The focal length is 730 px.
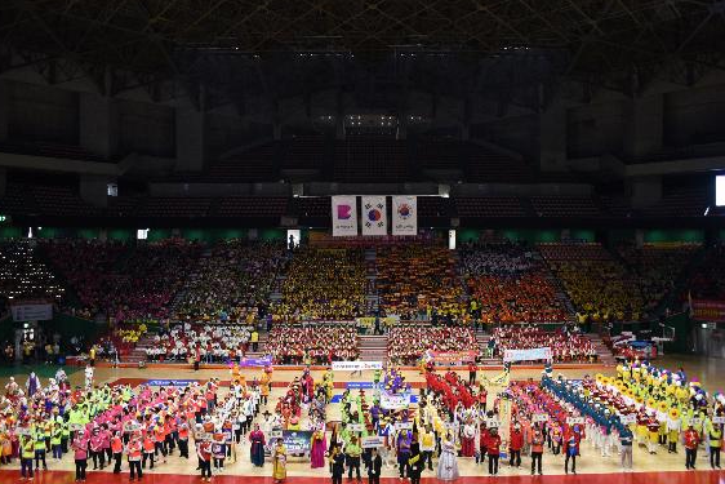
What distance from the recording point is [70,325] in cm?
4425

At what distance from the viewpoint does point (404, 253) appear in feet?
182

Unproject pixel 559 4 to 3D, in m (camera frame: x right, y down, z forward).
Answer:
(11.10, -13.39, 41.09)

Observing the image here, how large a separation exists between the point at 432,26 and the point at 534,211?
18.8 m

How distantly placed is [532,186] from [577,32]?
1604 cm

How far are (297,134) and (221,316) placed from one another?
23.6m

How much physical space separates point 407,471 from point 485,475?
238cm

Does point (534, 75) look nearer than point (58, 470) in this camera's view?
No

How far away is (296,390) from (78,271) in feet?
91.6

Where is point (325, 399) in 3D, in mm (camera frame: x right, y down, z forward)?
(-1474, 6316, 29202)

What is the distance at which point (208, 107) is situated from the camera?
60606mm

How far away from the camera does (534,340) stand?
42475 mm

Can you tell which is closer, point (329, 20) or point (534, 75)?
point (329, 20)

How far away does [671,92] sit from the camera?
53756 millimetres

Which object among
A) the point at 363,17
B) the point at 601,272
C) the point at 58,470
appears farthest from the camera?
the point at 601,272

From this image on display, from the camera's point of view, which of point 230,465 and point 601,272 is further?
point 601,272

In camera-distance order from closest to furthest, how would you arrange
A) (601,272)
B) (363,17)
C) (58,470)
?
(58,470) → (363,17) → (601,272)

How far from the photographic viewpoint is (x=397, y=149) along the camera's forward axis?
61.9 m

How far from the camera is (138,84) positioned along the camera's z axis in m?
55.0

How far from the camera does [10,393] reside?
2692cm

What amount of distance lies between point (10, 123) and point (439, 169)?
32680 millimetres

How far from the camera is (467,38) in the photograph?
46.5 metres

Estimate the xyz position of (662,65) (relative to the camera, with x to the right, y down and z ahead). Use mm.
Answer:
(21217, -12500, 51409)
